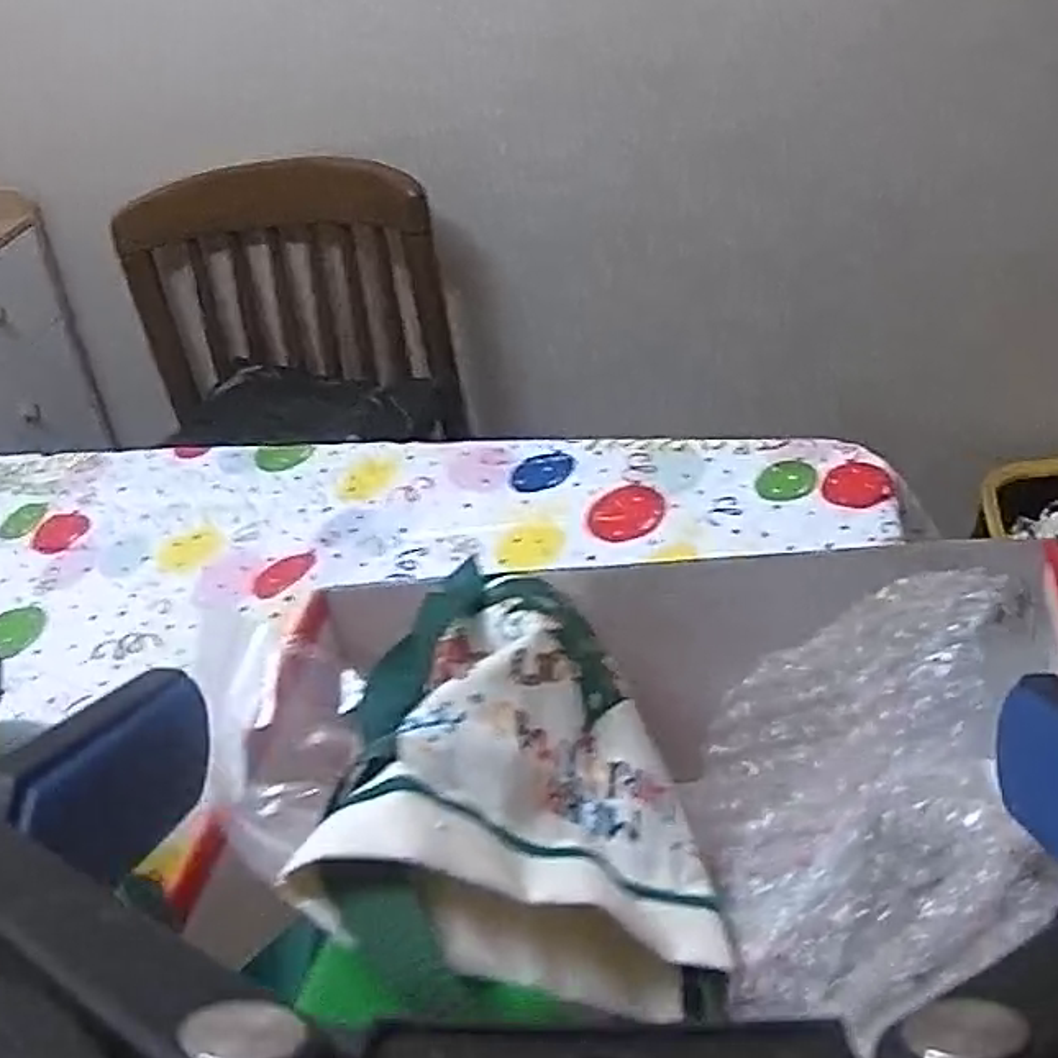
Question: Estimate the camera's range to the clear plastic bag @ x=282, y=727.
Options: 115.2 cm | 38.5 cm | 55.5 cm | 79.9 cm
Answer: 38.5 cm

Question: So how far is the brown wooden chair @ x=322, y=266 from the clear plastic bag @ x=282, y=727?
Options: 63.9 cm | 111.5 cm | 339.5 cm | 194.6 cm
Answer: 111.5 cm

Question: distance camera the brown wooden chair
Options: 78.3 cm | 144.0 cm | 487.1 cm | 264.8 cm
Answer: 144.0 cm

